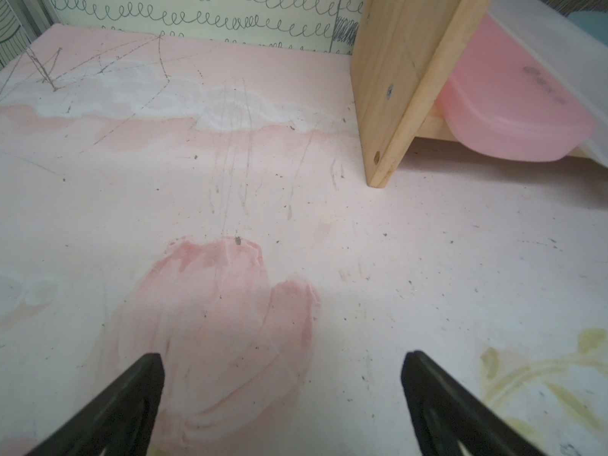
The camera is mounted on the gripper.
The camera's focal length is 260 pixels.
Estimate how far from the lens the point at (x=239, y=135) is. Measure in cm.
That's 23.2 centimeters.
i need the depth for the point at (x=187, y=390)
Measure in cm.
That's 12.7 centimeters.
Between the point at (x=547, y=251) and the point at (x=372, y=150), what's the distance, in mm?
I get 150 millimeters.
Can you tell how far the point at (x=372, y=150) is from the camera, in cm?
The point at (x=372, y=150) sits about 21.7 centimeters away.
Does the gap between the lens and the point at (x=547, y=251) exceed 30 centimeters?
no
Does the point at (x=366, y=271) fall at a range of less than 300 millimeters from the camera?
yes
